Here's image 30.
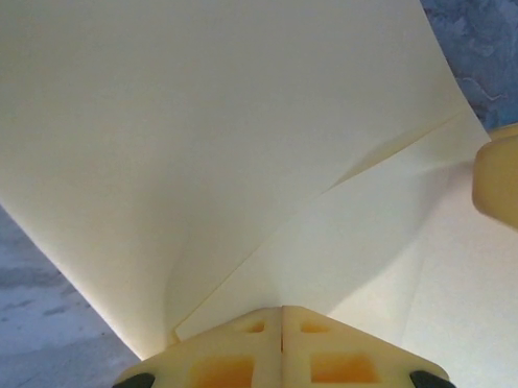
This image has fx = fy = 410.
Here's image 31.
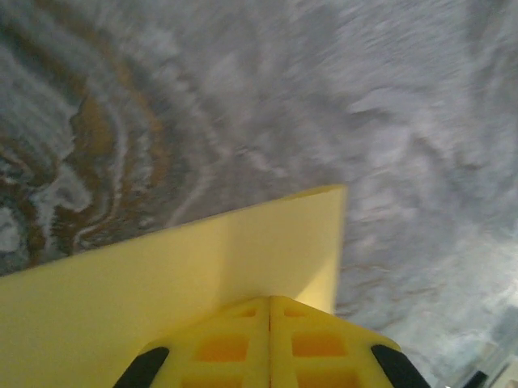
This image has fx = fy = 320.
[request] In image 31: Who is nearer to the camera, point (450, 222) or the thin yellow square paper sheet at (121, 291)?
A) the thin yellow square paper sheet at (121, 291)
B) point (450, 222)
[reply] A) the thin yellow square paper sheet at (121, 291)
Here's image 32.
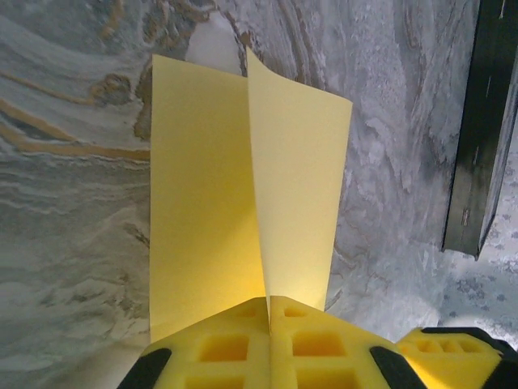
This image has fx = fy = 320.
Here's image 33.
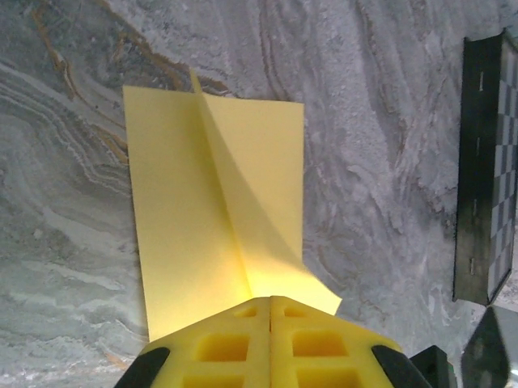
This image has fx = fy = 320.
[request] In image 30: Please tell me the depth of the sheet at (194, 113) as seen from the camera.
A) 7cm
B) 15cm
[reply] A) 7cm
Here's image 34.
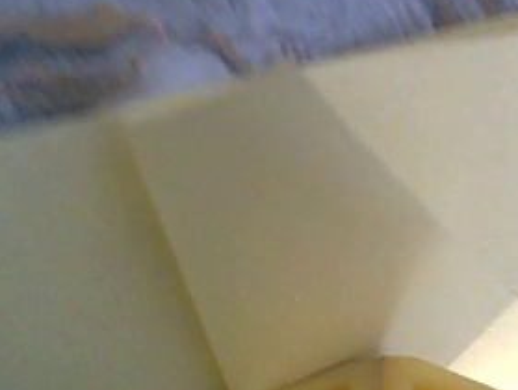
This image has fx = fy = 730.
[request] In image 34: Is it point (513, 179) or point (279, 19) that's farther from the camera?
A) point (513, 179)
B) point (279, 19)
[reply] A) point (513, 179)
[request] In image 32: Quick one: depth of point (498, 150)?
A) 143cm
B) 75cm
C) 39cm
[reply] C) 39cm
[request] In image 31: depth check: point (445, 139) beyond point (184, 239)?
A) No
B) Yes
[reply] B) Yes
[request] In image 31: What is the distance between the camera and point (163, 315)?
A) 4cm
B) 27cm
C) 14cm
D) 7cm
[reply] D) 7cm
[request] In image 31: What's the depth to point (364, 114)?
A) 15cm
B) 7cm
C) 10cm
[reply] C) 10cm
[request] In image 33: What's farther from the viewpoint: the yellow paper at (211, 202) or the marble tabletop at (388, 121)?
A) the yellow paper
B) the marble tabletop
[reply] B) the marble tabletop
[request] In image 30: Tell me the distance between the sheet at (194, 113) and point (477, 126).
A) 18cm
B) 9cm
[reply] B) 9cm
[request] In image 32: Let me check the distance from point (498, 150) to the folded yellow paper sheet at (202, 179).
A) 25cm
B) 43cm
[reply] B) 43cm
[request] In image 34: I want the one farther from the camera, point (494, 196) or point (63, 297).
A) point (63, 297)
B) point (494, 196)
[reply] B) point (494, 196)
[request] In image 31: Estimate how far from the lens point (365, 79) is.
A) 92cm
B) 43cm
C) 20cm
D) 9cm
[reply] D) 9cm
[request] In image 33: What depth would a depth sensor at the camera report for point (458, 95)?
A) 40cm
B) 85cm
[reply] A) 40cm
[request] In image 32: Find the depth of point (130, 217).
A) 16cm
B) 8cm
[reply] B) 8cm
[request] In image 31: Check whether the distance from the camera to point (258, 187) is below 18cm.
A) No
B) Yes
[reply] B) Yes
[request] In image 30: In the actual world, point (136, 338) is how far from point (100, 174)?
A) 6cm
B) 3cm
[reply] B) 3cm
